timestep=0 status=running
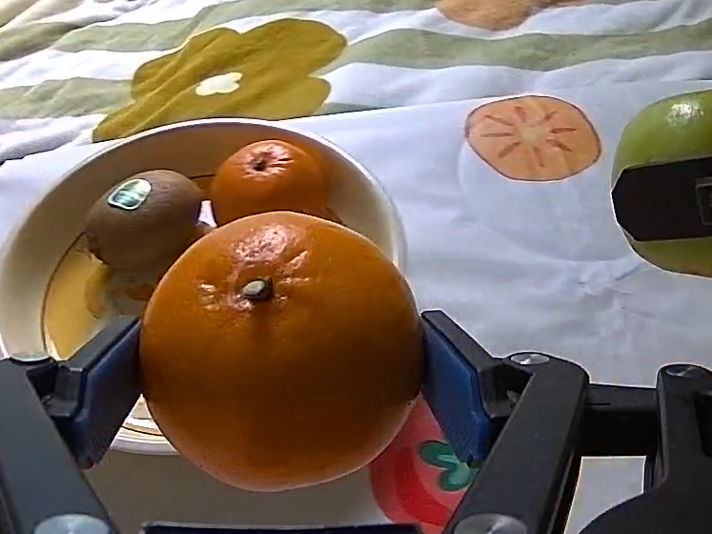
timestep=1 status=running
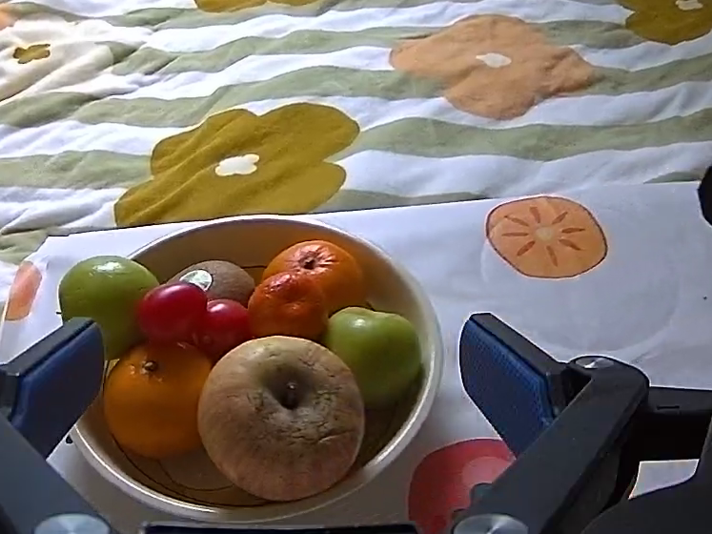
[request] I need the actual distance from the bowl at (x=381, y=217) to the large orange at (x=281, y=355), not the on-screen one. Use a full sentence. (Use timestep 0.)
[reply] The direct distance between the bowl at (x=381, y=217) and the large orange at (x=281, y=355) works out to 21.7 cm.
